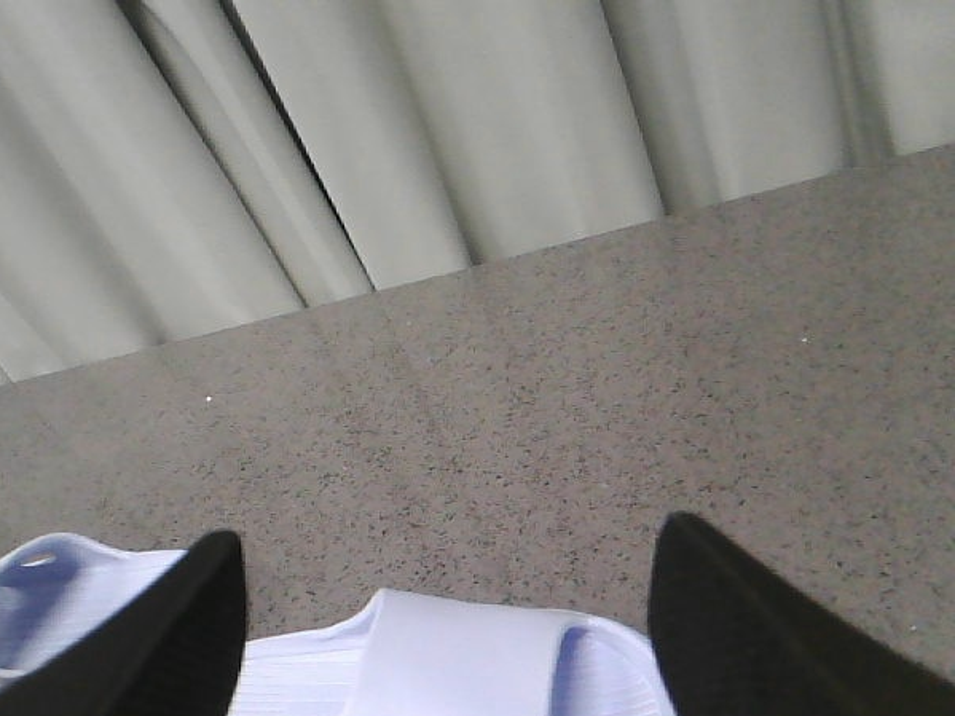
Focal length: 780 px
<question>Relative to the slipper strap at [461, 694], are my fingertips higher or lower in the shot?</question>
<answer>higher</answer>
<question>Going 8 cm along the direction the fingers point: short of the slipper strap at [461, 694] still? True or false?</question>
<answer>true</answer>
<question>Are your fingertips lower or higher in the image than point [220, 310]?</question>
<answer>lower</answer>
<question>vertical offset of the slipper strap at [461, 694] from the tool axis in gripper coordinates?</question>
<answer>down by 14.3 cm</answer>
